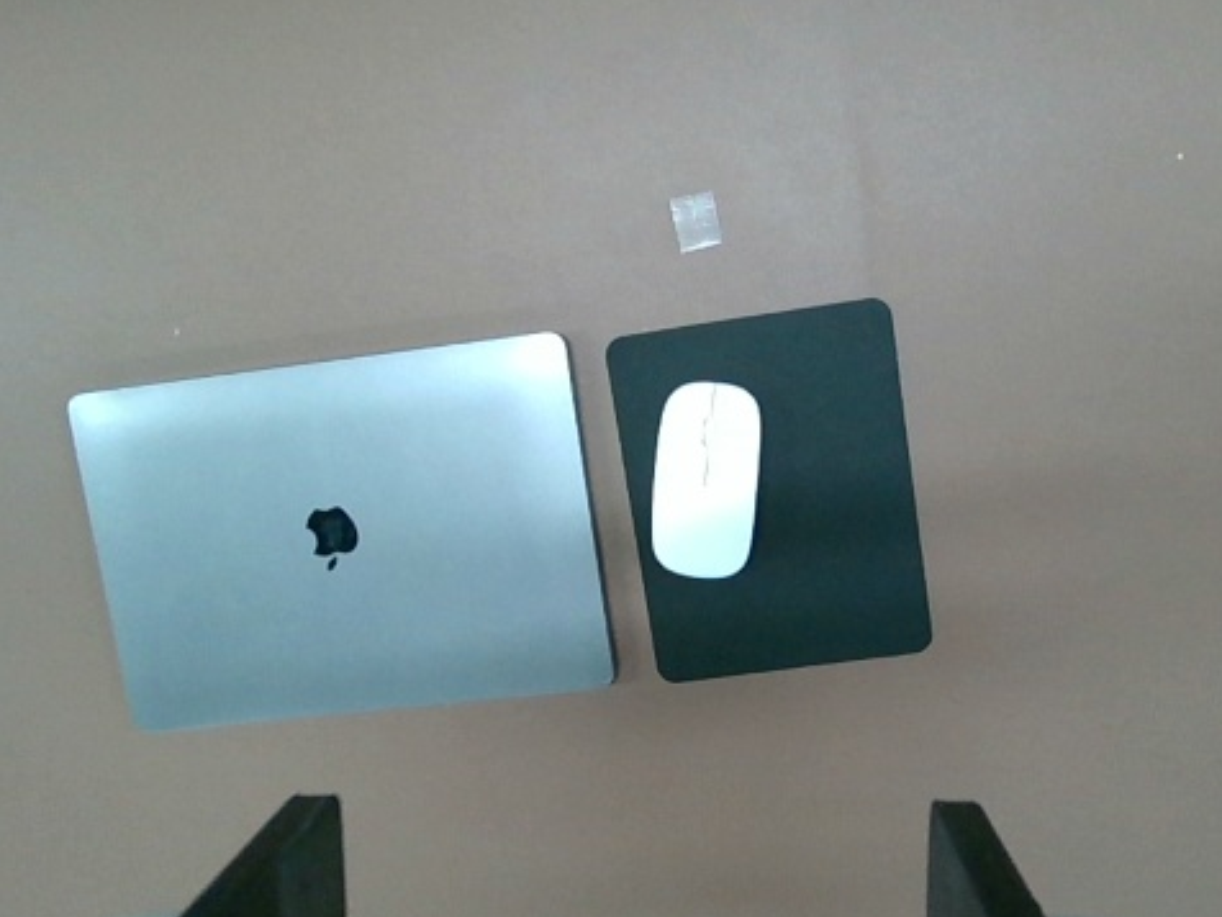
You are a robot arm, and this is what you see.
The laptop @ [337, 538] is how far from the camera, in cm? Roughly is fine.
From the lens, the laptop @ [337, 538] is about 59 cm away.
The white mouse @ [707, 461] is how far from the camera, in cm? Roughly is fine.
From the lens, the white mouse @ [707, 461] is about 56 cm away.
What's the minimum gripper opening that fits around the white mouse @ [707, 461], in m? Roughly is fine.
The span of the white mouse @ [707, 461] from edge to edge is 0.06 m.
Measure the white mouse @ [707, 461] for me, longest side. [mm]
The real-world length of the white mouse @ [707, 461] comes to approximately 110 mm.
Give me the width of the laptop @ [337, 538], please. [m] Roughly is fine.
Measured across, the laptop @ [337, 538] comes to 0.21 m.
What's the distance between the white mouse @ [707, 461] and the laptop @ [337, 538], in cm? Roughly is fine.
The distance from the white mouse @ [707, 461] to the laptop @ [337, 538] is 23 cm.
